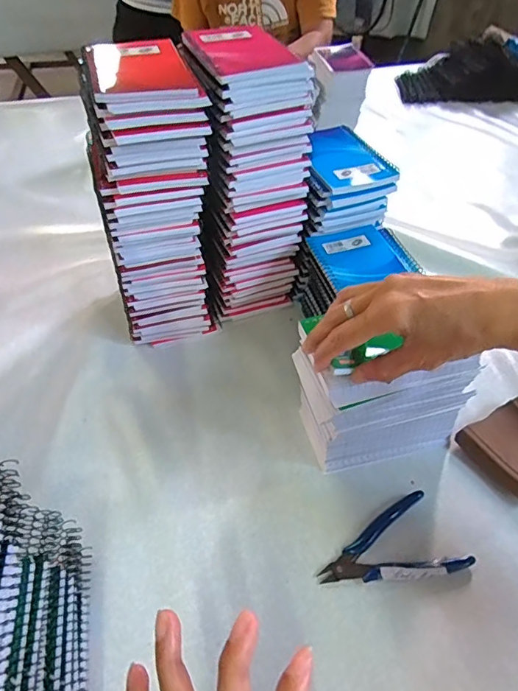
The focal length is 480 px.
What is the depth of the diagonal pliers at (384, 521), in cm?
40.1
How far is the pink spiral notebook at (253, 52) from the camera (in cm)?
45.1
